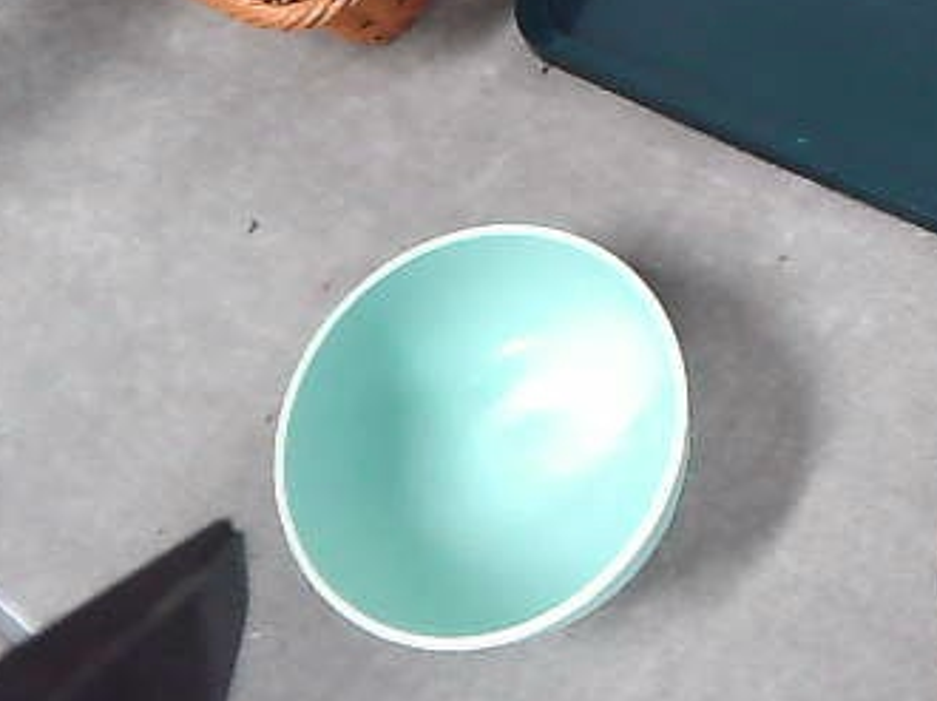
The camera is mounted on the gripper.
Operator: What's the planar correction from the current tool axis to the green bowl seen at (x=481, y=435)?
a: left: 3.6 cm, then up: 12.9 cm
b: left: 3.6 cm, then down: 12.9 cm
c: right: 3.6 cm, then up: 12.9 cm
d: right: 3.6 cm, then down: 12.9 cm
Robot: b: left: 3.6 cm, then down: 12.9 cm
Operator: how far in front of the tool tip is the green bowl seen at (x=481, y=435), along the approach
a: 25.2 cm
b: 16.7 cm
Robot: a: 25.2 cm
